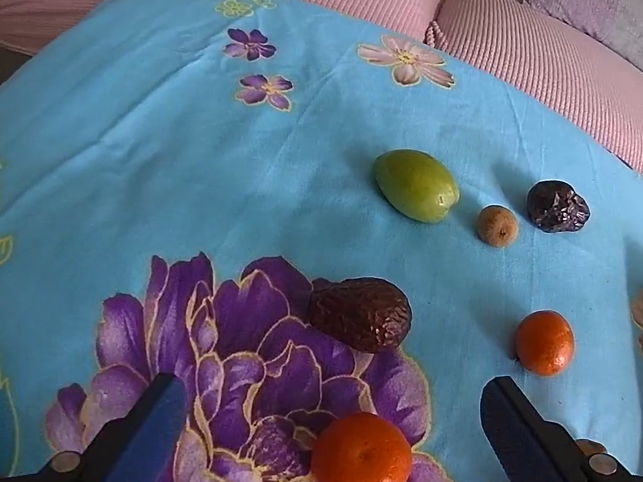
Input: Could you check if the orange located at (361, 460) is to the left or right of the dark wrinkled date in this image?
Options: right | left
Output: left
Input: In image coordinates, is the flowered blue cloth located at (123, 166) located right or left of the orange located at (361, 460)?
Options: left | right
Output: left
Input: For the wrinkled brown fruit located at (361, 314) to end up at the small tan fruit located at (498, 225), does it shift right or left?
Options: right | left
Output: right
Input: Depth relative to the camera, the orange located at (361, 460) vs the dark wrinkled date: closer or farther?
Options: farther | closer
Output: closer
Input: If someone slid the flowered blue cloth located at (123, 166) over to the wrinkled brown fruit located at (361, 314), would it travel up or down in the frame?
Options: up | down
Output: down
